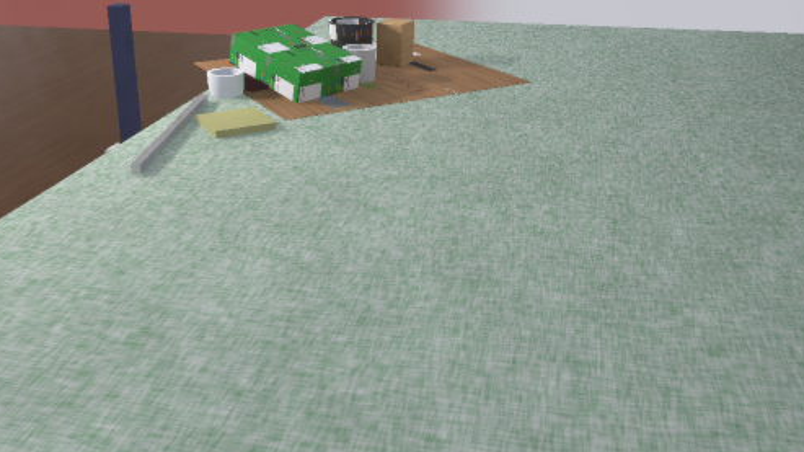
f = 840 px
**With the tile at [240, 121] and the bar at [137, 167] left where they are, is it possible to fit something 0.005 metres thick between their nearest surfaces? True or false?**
True

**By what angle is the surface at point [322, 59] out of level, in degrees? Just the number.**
14

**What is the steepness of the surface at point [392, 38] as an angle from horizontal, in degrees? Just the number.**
90

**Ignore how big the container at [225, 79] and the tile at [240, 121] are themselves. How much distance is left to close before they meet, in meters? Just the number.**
0.074

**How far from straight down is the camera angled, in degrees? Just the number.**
66

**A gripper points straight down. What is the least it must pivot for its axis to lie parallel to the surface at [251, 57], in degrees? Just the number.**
1

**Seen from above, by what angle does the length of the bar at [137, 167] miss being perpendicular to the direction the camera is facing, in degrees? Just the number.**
88

